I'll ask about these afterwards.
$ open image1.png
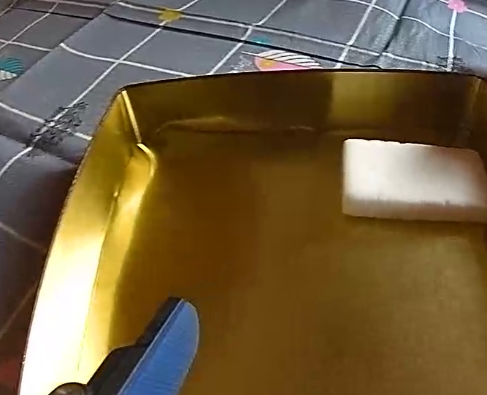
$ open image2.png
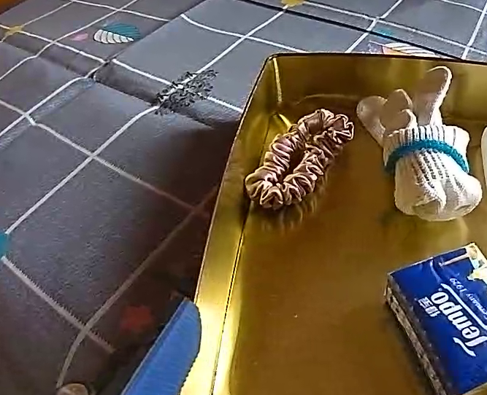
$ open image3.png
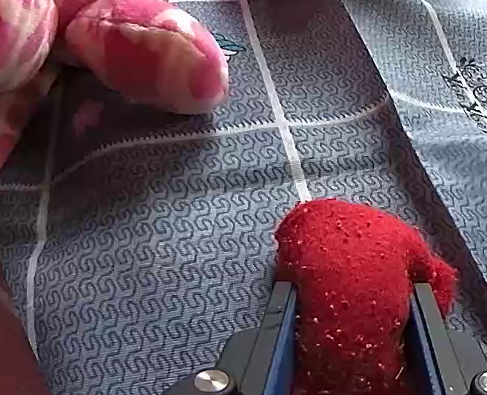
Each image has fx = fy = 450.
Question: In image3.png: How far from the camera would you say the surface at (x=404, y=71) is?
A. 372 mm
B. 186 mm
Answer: B.

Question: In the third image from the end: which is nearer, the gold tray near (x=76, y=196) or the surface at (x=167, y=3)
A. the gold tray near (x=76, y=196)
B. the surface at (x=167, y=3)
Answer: A.

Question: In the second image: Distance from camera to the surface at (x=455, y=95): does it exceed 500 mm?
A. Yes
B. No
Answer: B.

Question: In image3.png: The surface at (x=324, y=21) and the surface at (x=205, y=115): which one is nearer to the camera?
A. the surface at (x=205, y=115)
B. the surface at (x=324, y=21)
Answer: A.

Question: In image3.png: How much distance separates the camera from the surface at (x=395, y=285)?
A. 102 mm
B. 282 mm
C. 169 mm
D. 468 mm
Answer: A.

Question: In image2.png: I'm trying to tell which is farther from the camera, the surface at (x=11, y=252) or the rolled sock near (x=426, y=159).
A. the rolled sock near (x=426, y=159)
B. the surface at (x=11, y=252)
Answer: B.

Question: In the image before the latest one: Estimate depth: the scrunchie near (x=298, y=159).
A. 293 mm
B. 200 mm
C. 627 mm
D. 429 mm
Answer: A.

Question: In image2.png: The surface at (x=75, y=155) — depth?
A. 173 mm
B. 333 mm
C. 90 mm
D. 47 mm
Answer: B.

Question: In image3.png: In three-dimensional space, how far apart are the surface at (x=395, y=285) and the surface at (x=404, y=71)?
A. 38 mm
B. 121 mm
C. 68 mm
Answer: B.

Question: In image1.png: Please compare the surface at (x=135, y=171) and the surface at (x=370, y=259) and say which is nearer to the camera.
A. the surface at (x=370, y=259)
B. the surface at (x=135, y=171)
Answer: A.

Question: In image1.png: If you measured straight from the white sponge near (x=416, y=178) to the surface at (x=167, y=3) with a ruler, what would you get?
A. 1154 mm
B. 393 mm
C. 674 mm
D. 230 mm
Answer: B.

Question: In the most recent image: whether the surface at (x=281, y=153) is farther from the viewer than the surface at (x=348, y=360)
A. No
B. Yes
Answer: B.

